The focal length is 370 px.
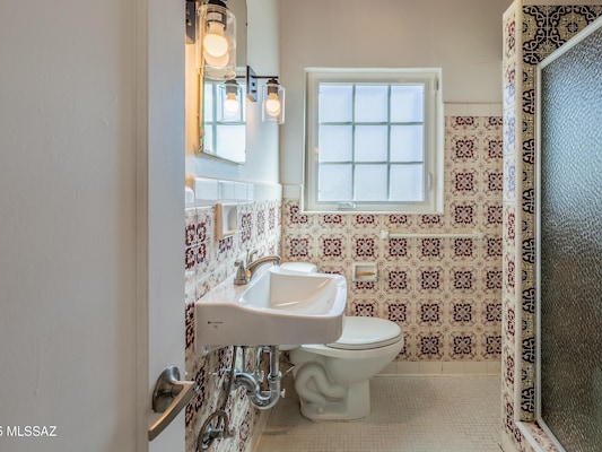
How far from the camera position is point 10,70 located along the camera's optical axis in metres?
0.31

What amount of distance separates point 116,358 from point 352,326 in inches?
63.7

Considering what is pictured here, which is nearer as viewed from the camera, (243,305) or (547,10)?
(243,305)

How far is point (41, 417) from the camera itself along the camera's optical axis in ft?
1.12

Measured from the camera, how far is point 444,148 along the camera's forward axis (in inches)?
86.8

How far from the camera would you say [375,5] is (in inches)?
87.4

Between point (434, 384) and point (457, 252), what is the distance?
31.6 inches

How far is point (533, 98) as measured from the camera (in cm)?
137

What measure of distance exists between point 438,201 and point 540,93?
39.5 inches

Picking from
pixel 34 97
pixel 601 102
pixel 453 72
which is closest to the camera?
pixel 34 97

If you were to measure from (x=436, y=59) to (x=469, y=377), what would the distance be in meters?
1.97

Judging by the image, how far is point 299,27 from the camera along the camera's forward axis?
88.6 inches

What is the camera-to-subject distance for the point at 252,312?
100cm

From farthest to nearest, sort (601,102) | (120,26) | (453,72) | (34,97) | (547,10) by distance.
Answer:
1. (453,72)
2. (547,10)
3. (601,102)
4. (120,26)
5. (34,97)

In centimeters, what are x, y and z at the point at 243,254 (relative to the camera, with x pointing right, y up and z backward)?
(-22, -11, -146)

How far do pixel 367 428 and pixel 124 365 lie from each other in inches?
63.1

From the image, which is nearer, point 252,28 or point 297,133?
point 252,28

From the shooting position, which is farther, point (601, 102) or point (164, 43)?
point (601, 102)

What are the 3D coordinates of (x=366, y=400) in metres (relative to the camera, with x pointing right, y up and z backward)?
(0.33, -0.88, -1.83)

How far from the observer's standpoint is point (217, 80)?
1151mm

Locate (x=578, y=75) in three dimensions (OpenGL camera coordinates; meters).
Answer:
(0.89, 0.49, -1.12)

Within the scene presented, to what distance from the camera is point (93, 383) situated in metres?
0.41

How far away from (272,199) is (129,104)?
1.55 m
